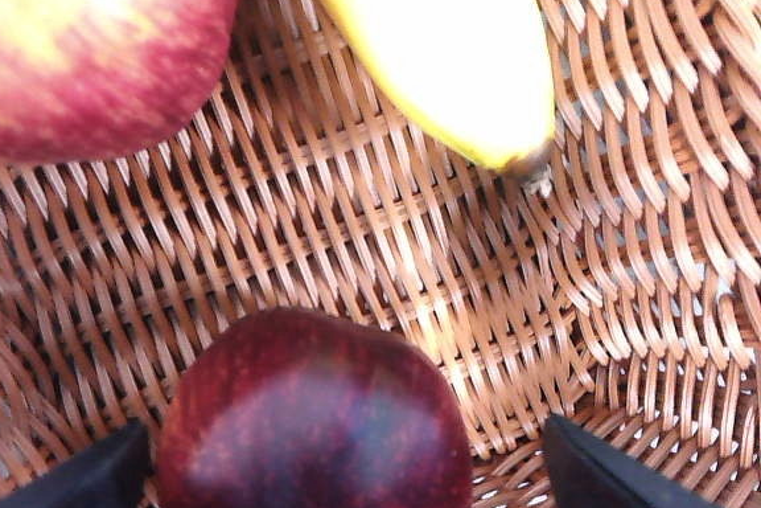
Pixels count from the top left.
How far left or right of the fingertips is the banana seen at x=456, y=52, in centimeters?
right: 1.9
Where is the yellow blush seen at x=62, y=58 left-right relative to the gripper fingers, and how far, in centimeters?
left: 4.2
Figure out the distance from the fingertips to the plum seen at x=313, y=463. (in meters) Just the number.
0.030
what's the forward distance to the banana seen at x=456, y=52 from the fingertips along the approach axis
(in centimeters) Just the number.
1.6
